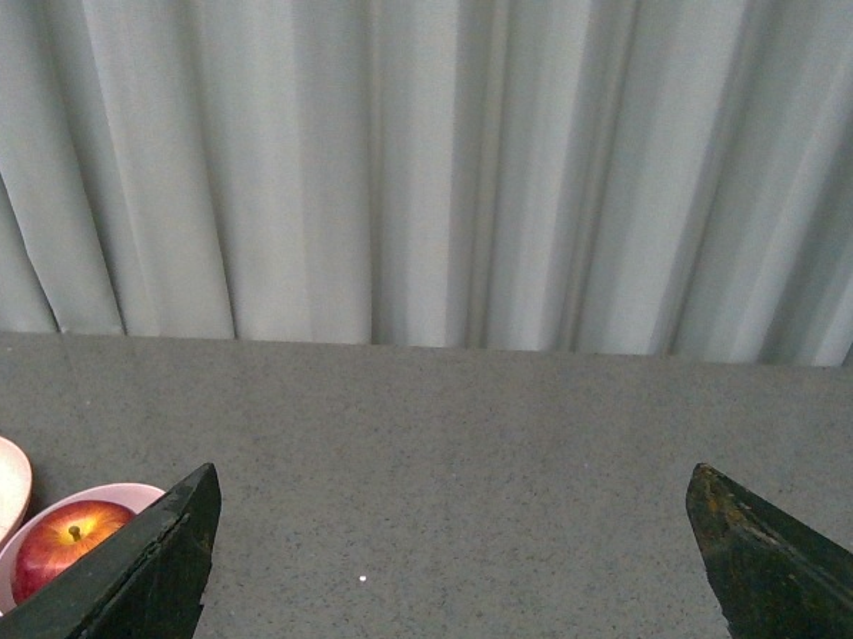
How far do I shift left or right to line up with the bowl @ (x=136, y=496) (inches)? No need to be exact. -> left: 8in
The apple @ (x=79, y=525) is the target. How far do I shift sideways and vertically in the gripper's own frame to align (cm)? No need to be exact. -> left: 22cm, then down: 22cm
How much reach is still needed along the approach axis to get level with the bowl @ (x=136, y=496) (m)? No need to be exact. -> 0.24m
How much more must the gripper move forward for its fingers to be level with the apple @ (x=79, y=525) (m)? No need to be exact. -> 0.19m
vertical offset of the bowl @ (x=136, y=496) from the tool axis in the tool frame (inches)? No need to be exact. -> down: 10in
